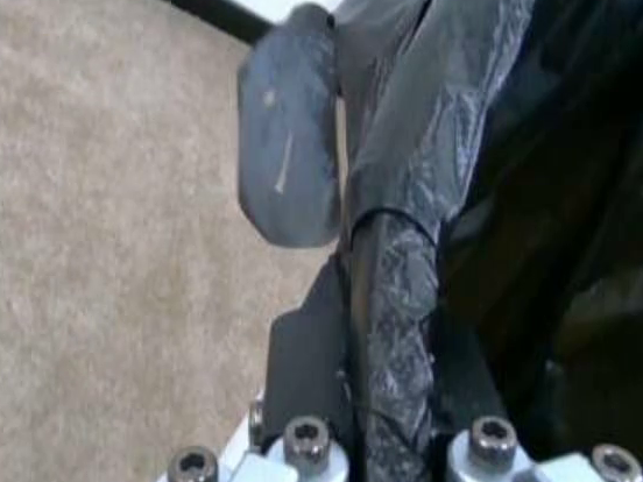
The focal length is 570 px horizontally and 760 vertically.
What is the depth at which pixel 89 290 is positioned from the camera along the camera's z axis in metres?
0.652

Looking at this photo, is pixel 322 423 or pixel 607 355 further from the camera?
pixel 607 355

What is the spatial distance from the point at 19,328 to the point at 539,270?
559 millimetres

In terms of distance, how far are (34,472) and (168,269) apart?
0.851ft

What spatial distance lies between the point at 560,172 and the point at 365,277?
0.096 meters

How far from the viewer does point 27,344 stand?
0.578 metres

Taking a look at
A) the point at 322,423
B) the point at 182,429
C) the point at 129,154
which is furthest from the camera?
the point at 129,154

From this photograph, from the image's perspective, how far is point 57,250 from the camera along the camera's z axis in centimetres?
65.7

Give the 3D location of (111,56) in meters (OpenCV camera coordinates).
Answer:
(-0.326, -0.214, 0.893)

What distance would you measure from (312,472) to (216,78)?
3.153ft

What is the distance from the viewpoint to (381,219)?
10.6 centimetres

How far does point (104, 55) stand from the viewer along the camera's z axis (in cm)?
88.6

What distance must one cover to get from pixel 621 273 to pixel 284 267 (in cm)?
66.2

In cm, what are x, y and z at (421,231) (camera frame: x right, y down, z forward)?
(1.8, -0.1, 10.5)

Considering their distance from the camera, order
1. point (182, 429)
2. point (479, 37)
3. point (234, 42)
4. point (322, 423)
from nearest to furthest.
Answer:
point (322, 423) → point (479, 37) → point (182, 429) → point (234, 42)

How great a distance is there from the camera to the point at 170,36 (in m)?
0.999

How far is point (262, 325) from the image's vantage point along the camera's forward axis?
0.753 meters

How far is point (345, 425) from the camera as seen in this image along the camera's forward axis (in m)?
0.096

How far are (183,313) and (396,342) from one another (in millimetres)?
633

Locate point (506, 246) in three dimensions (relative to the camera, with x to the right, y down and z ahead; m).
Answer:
(0.059, 0.002, 0.182)

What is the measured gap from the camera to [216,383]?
2.194ft

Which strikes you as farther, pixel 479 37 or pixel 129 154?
pixel 129 154

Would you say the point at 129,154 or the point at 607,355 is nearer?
the point at 607,355
